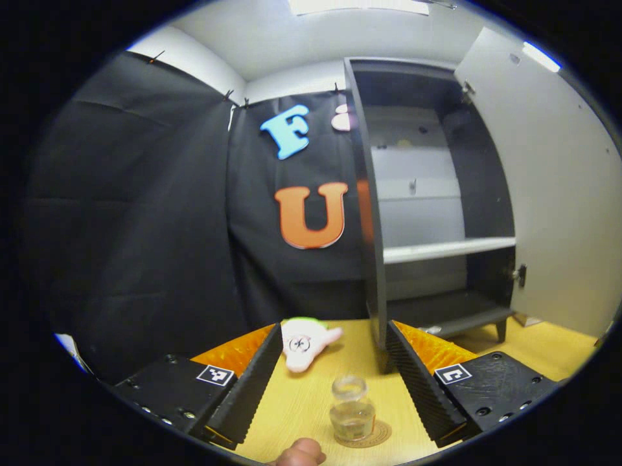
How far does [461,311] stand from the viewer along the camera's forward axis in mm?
374

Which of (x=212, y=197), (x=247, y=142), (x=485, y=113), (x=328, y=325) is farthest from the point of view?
(x=247, y=142)

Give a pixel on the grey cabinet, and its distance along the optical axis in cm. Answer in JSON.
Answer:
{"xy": [437, 220], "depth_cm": 58.7}

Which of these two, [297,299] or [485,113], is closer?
[485,113]

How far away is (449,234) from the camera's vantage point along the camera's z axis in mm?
577

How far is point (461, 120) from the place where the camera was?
443 mm

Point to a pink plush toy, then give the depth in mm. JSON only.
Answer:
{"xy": [306, 340], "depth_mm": 492}

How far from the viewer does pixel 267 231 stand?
91.3 cm

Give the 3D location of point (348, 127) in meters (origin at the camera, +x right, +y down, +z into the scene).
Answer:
(0.173, -0.619, 0.923)

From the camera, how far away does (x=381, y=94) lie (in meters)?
0.543

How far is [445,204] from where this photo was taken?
579 mm

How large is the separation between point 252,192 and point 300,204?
0.851 ft

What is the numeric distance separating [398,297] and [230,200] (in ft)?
2.830

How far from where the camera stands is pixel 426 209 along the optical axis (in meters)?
0.595

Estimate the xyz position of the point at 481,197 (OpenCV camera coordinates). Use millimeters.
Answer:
(498, -126, 450)

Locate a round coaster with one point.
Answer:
[376, 436]

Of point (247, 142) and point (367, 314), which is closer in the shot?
point (367, 314)

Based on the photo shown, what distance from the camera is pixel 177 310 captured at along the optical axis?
62.0cm

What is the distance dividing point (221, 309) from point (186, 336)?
230 mm

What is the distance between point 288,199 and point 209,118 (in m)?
0.679

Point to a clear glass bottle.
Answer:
[352,411]
